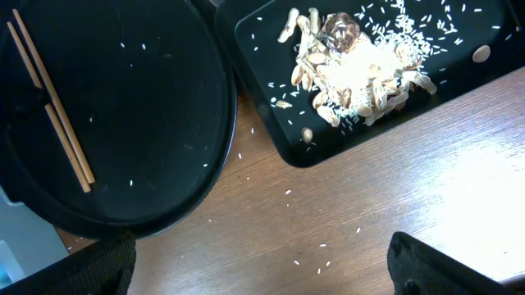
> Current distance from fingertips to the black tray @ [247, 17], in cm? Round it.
27 centimeters
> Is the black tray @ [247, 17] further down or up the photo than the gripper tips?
up
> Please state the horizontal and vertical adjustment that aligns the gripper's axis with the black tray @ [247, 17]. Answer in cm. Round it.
left by 2 centimeters; up by 8 centimeters
